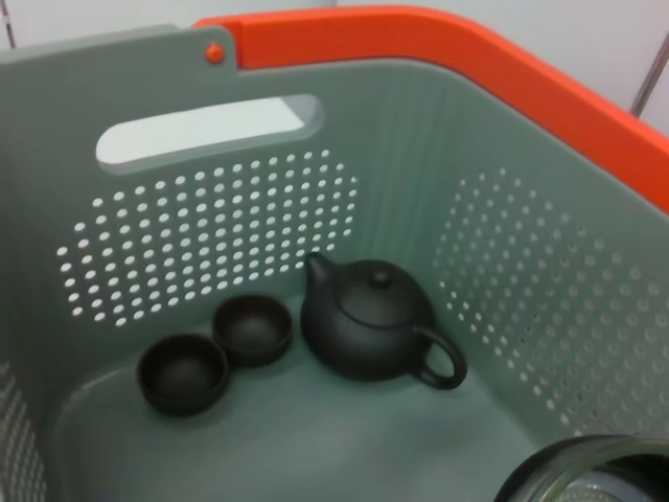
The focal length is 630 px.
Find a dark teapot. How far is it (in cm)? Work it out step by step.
Location: (368, 318)
Endpoints: (379, 379), (391, 264)
Span in the image = sqrt((391 - 379)**2 + (379 - 264)**2) = 116 px
True span ~ 6.9 cm
Distance = focal length * true span / span in the image = 630 * 6.9 / 116 = 37.5 cm
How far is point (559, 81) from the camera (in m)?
0.29
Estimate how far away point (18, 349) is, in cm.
28.8
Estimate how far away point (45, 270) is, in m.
0.30
